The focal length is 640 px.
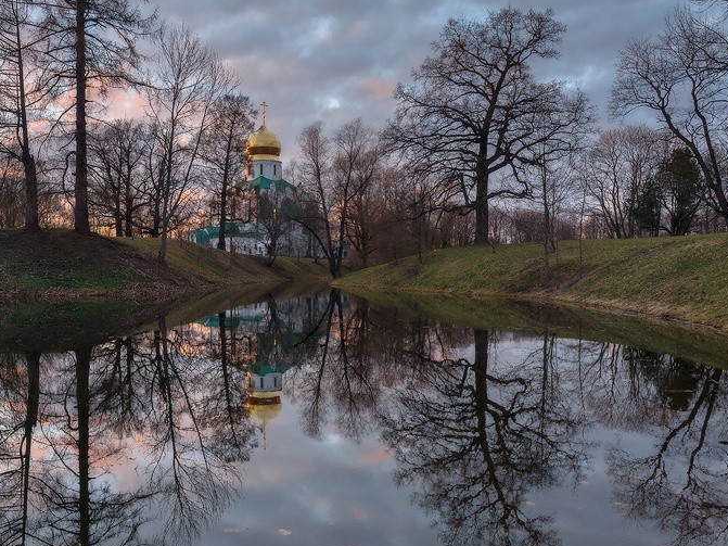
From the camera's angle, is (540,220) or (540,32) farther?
(540,220)

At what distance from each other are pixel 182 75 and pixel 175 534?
3419 cm

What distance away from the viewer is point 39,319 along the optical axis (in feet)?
61.0

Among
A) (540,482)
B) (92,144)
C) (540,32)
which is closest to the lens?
(540,482)

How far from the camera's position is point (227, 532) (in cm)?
525

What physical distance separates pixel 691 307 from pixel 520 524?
1949 centimetres

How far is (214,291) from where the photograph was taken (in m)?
41.0

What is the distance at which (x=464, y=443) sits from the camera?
8.04 meters

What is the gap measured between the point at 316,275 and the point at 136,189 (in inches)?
1136

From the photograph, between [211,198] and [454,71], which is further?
[211,198]

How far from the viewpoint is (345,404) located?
1041 centimetres

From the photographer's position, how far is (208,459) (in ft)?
23.6

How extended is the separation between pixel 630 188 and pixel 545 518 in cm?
5823

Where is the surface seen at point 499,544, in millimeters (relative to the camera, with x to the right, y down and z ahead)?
(1035, 2158, 5303)

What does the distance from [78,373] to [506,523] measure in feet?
26.8

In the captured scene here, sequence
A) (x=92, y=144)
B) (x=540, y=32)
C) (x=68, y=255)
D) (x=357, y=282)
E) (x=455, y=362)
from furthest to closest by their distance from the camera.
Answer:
1. (x=357, y=282)
2. (x=92, y=144)
3. (x=540, y=32)
4. (x=68, y=255)
5. (x=455, y=362)

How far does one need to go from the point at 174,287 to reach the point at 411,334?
18.5m

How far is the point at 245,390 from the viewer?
11089 mm

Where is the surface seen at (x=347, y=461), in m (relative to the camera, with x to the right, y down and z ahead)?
(-0.23, 2.15, 7.35)

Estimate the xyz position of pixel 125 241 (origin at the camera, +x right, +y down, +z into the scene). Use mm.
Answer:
(-14738, -1931, 37797)

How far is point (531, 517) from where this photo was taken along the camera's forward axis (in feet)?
19.2

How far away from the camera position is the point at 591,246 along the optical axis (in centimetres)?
3688
